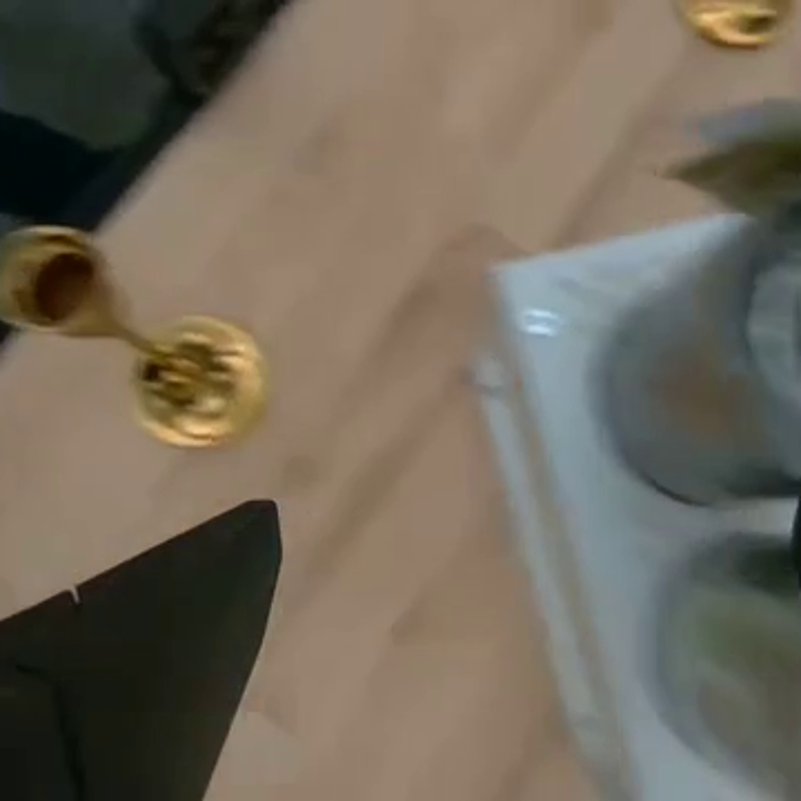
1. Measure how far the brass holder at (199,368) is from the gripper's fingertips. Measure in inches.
Approximately 12 in.
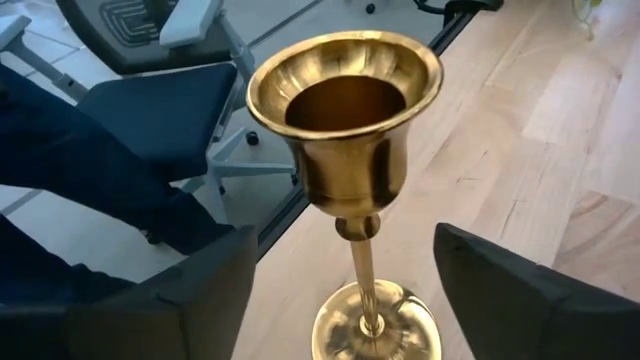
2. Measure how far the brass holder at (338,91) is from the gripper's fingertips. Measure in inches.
Approximately 2 in.
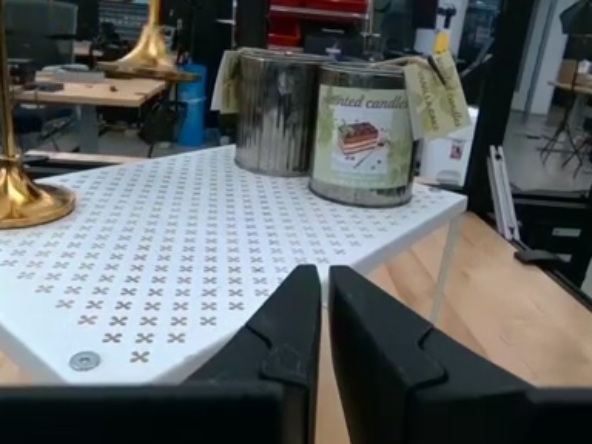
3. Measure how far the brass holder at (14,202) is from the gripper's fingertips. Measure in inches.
Approximately 9 in.
